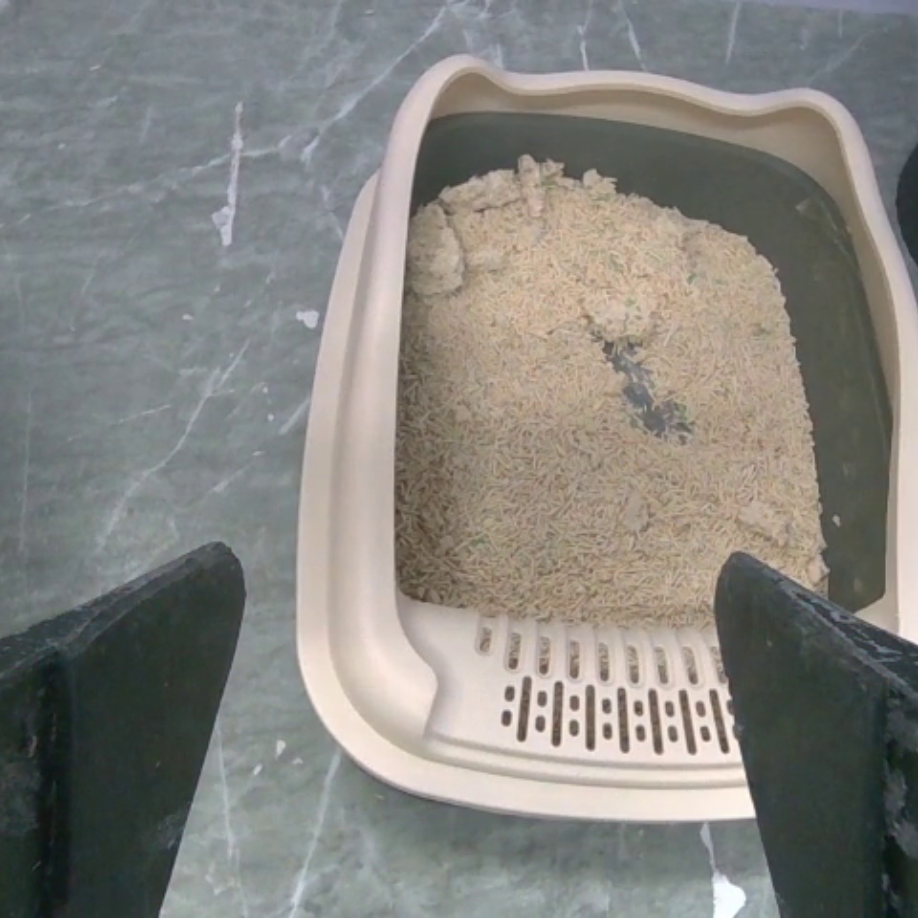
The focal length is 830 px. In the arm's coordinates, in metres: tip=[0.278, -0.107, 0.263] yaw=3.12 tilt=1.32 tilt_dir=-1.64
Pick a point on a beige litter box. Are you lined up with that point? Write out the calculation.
Beige litter box: at (538, 718)
Where the gripper would land if lowered straight down: (421, 699)
Offset right in the image ~ 0.045 m
Offset up in the image ~ -0.004 m
Image right, in the arm's axes = (cos(yaw), sin(yaw)) = (cos(3.12), sin(3.12)) = (-1.000, 0.022)
Image up, in the arm's axes = (-sin(yaw), cos(yaw)) = (-0.022, -1.000)
Move = offset right * image right + offset up * image up = 0.045 * (-1.000, 0.022) + (-0.004) * (-0.022, -1.000) = (-0.045, 0.005) m
Goal = tip + move = (0.278, -0.107) + (-0.045, 0.005) = (0.233, -0.102) m
Distance to move = sqrt((-0.045)**2 + 0.005**2) = 0.045 m
Lined up (within 0.02 m)? 0.045 >= 0.02, so no
